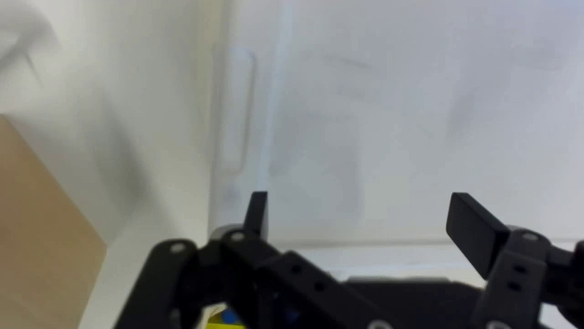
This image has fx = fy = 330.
[INFO] straight-line distance the surface at (28,90) to the lid at (365,128) (mm): 250
[INFO] camera depth of the lid at (365,128) (mm): 285
[INFO] distance between the surface at (400,227) and the surface at (372,82) (mm): 154
[INFO] the surface at (164,221) / the surface at (121,243) distance (mm): 44
[INFO] the surface at (451,191) / the surface at (284,164) distance (mm): 169
[INFO] the surface at (121,243) depth estimate (mm): 307
[INFO] camera depth of the surface at (451,191) (mm): 327
